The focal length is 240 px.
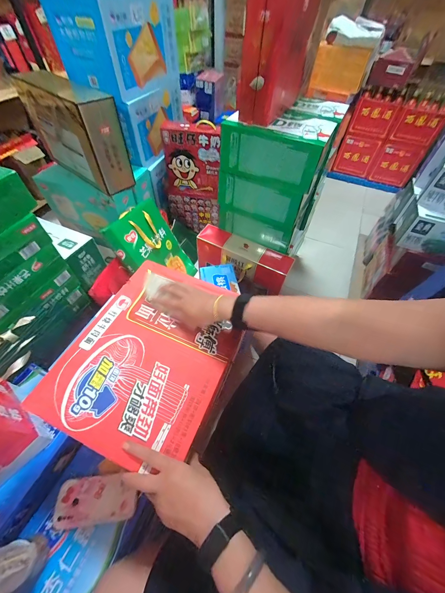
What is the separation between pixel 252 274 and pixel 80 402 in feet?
2.655

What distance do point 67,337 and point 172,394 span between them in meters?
0.482

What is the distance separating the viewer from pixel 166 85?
1021 millimetres

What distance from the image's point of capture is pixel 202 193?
4.050 ft

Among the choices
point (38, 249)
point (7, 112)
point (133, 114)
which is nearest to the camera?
point (38, 249)

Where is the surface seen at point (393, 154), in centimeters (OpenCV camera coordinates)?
(131.7, -109.3, 183.1)

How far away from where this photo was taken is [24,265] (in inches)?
25.31

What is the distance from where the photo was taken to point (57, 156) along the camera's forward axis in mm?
971

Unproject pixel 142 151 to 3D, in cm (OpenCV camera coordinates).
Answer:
(-34.4, -62.7, 102.5)

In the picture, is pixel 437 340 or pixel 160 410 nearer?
pixel 437 340

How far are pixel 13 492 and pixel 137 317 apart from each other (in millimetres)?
431

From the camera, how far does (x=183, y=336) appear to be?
50.6 centimetres

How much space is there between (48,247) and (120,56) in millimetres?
694

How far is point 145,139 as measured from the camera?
3.328 ft

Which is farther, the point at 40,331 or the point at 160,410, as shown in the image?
the point at 40,331

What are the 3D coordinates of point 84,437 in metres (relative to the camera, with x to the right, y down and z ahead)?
(-0.228, 0.233, 0.391)

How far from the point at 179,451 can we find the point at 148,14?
1275 millimetres

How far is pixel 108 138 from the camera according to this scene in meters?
0.809

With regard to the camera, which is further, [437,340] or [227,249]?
[227,249]

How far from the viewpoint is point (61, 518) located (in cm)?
49.1

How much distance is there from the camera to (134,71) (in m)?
0.850

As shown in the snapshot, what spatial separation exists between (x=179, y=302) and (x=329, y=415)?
385 millimetres

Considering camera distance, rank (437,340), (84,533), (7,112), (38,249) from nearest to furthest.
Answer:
(437,340)
(84,533)
(38,249)
(7,112)
